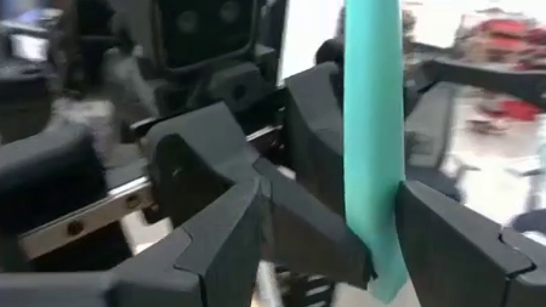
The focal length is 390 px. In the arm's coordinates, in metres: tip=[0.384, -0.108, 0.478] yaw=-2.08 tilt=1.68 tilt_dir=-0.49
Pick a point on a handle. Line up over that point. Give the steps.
Handle: pixel (373, 85)
Going straight down, the gripper lands at: (325, 221)
Gap right in the image ≈ 0.005 m
Gap up in the image ≈ -0.010 m, after correcting for the viewing angle (in raw pixels, the point is above the landing spot)
Image right, in the arm's axes = (cos(yaw), sin(yaw)) = (cos(-2.08), sin(-2.08)) = (-0.487, -0.873)
Image up, in the arm's axes = (-sin(yaw), cos(yaw)) = (0.873, -0.487)
Move = gap right × image right + gap up × image up = 0.005 × (-0.487, -0.873) + (-0.010) × (0.873, -0.487) = (-0.011, 0.001) m
New position = tip + move = (0.384, -0.108) + (-0.011, 0.001) = (0.373, -0.107) m
Length of the move = √((-0.011)² + 0.001²) = 0.011 m
Lined up to begin with (within 0.02 m)? 0.011 < 0.02, so yes
